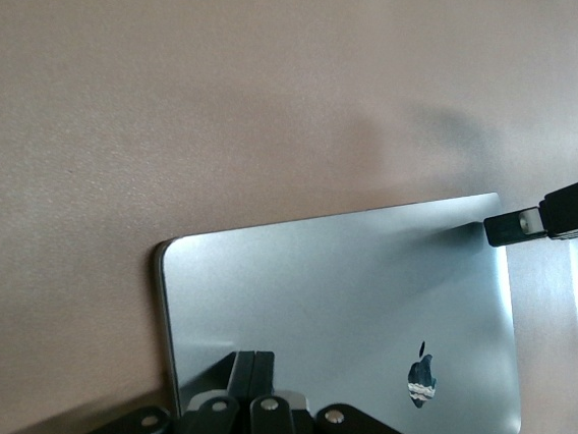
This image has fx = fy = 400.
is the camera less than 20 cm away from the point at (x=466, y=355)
nope
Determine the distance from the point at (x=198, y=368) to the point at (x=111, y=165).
approx. 8.2 cm
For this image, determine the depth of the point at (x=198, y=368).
approx. 14.9 cm
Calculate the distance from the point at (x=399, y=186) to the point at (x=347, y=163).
approx. 5.4 cm
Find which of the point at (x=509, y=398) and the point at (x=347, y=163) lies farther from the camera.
the point at (x=509, y=398)
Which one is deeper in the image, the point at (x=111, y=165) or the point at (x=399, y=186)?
the point at (x=399, y=186)
